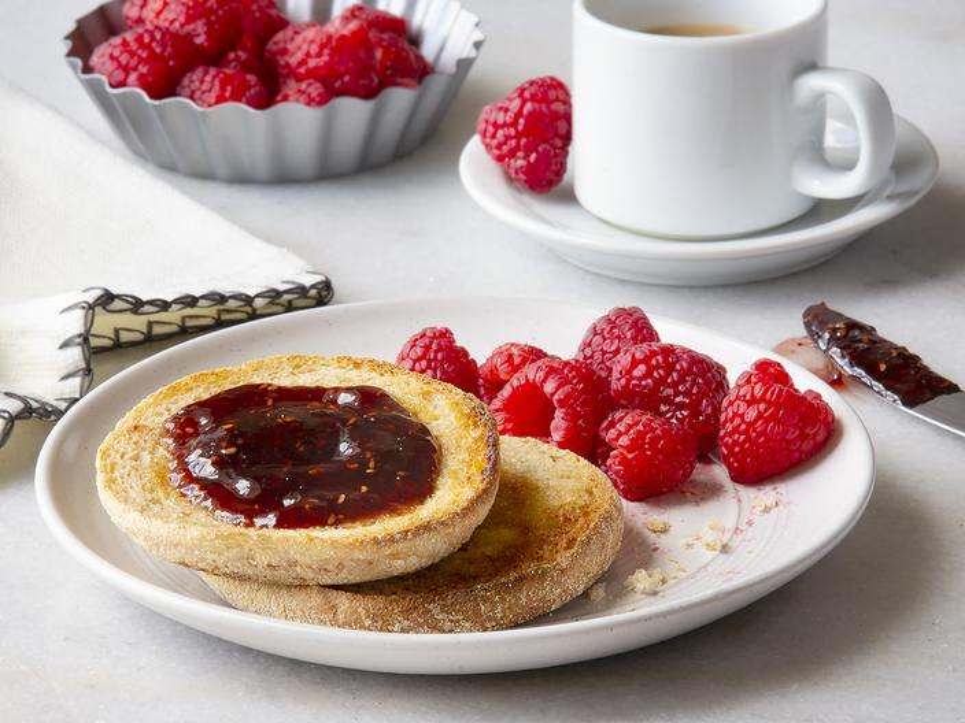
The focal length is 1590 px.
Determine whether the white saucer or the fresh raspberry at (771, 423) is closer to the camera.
The fresh raspberry.
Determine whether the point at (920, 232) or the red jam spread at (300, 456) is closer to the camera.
The red jam spread at (300, 456).
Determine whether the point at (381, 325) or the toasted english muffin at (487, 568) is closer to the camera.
The toasted english muffin at (487, 568).
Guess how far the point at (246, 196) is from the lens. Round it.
56 cm.
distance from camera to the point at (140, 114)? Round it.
54 cm.
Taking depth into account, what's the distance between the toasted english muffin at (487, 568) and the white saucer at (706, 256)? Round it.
16 cm.
